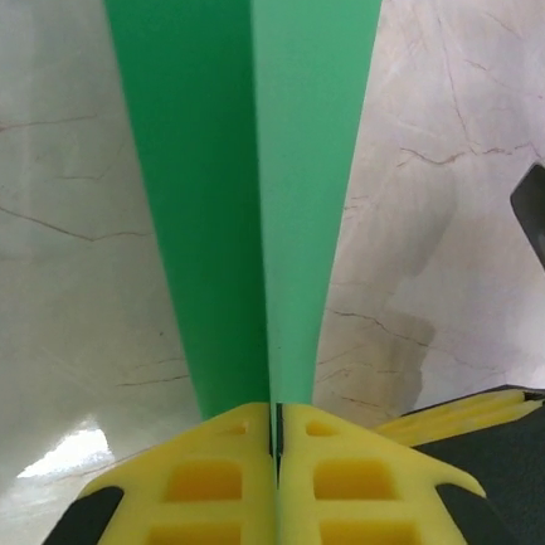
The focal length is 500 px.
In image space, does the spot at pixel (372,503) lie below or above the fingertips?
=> below
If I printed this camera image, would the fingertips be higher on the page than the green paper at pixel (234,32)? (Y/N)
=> N
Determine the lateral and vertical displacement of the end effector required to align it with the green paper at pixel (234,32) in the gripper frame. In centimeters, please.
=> 0.9 cm to the left; 6.7 cm up
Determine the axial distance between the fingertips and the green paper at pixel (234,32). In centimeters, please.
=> about 4.9 cm
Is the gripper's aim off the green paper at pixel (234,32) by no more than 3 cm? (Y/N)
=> N
